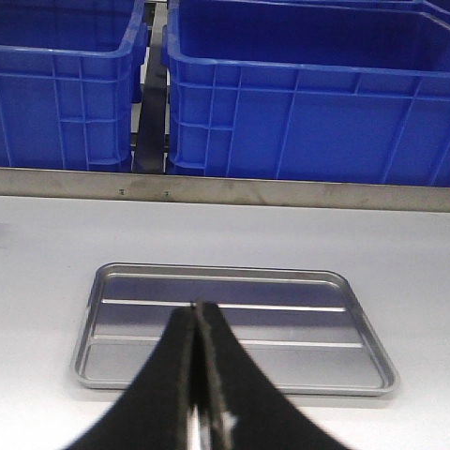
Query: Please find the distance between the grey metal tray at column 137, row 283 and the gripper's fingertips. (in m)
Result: About 0.321 meters
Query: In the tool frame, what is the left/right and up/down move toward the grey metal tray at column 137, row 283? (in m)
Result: Left 0.052 meters, down 0.141 meters
